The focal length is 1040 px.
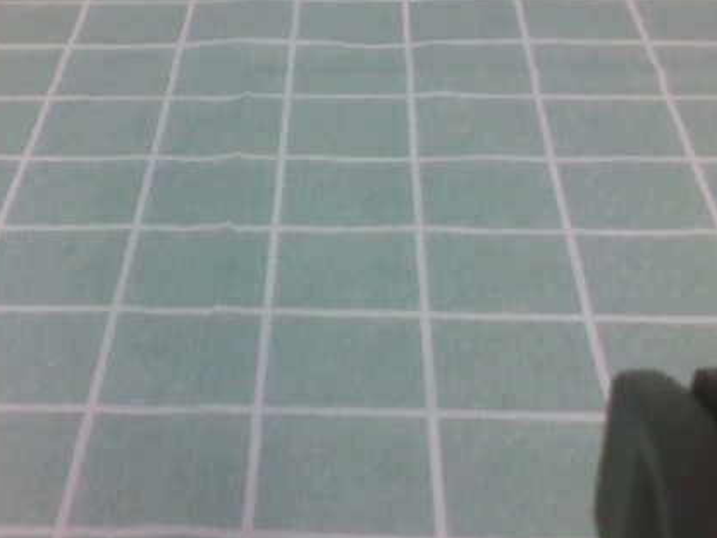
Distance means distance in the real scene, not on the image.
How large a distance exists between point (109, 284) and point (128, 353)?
0.032 metres

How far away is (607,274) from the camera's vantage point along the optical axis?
1.083ft

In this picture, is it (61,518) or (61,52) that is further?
(61,52)

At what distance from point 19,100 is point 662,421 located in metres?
0.354

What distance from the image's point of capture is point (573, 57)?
0.426 meters

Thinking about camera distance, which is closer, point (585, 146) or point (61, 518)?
point (61, 518)

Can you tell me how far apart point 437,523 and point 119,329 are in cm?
11.3

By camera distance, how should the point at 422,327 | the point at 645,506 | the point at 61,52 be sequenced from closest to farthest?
the point at 645,506
the point at 422,327
the point at 61,52

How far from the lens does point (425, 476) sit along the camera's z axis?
27.2 centimetres

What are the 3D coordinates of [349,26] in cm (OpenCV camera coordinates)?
(-0.4, -10.5, 44.7)

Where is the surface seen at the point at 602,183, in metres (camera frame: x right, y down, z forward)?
(0.083, -0.030, 0.365)

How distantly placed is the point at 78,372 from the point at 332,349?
74 mm

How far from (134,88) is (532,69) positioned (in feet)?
0.520

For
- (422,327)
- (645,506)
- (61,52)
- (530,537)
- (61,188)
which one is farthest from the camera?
(61,52)

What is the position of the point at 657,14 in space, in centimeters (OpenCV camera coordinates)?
(12.5, -10.7, 45.1)

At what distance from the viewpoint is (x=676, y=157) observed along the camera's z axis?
37.6 centimetres

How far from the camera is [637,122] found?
1.285 feet

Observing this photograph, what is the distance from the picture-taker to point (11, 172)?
0.369 metres

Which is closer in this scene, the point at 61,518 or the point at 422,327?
the point at 61,518

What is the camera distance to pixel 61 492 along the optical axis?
0.266 m

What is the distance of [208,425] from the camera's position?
28.3 cm

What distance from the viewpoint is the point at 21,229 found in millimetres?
345

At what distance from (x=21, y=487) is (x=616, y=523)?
193 millimetres
